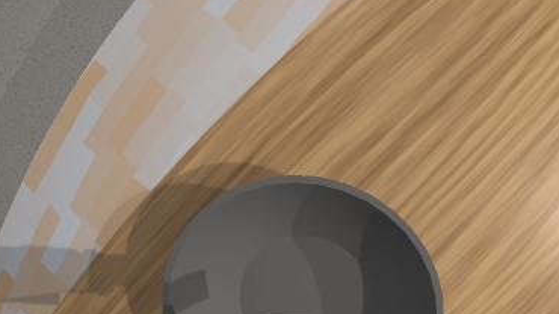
does the bowl at [315, 277] sit further than 0.37 m away from the lens
Options: Yes | No
No

Give me the range from the camera to the spot at pixel [144, 123].
Options: 0.133 m | 0.204 m
0.204 m

please estimate depth for the spot at pixel [431, 151]
Options: 0.178 m | 0.384 m | 0.083 m
0.178 m

distance from camera to the spot at pixel [305, 101]?
Options: 0.309 m | 0.189 m | 0.502 m | 0.116 m
0.189 m

Estimate the distance between the camera and the spot at pixel [195, 261].
Options: 0.172 m | 0.332 m
0.172 m

Less than 0.3 m between the lens and the spot at pixel [531, 88]?
Options: Yes | No
Yes

What's the distance to the spot at pixel [419, 14] from the camera position?
Options: 0.182 m | 0.084 m | 0.124 m
0.182 m

Find out if the spot at pixel [259, 296] is farther than 0.29 m from the camera
Options: No | Yes
No

